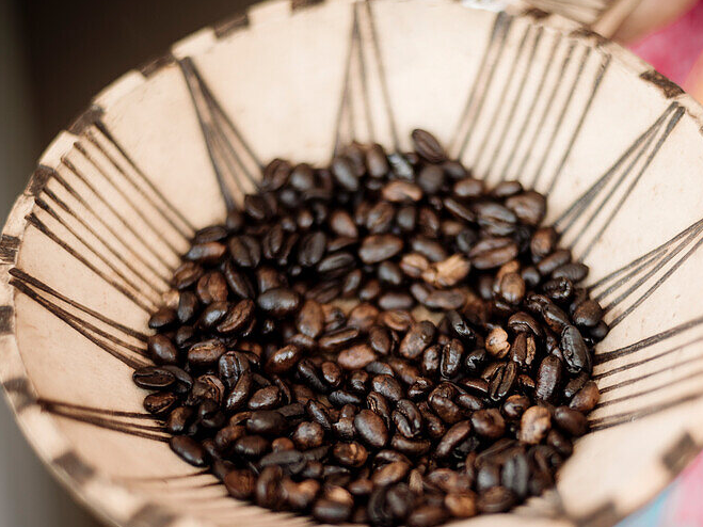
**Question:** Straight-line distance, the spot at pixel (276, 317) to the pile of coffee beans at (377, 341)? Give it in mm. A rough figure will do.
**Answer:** 29 mm

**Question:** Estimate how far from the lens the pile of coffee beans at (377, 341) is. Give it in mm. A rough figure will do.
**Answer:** 252 mm

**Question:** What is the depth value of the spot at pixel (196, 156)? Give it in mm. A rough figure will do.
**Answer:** 260 mm

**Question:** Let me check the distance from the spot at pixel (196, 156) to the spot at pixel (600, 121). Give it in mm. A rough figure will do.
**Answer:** 110 mm

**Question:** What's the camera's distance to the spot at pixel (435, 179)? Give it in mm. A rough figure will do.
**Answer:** 268 mm

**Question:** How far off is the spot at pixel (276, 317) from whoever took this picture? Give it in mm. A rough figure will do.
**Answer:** 257 mm

